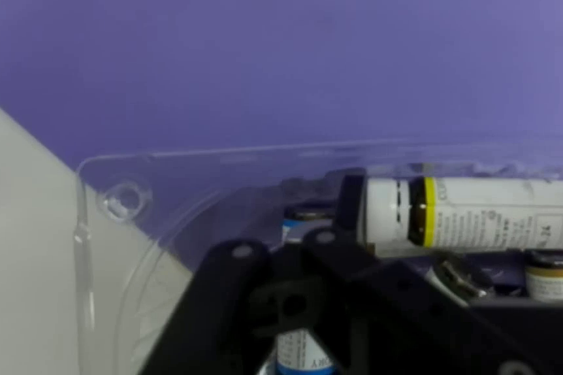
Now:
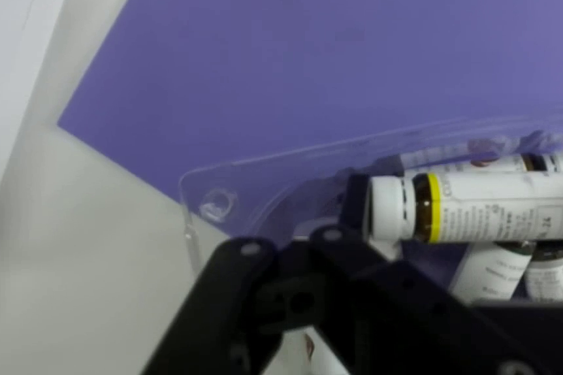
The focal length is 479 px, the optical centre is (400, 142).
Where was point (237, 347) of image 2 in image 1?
on the gripper
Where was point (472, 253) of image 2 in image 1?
hidden
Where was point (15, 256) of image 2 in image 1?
out of view
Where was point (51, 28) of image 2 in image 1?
out of view
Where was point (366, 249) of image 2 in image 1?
on the gripper
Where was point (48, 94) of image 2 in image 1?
out of view
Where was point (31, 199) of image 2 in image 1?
out of view
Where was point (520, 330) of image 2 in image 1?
on the gripper
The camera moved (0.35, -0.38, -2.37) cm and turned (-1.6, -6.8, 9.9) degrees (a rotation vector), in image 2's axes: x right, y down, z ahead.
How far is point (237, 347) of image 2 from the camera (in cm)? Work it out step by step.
In image 1: it moves with the camera, so can't triangulate
Depth by eye: about 8.5 cm
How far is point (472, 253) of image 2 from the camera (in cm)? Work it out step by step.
In image 1: hidden, so can't triangulate
Depth by eye: about 17.7 cm
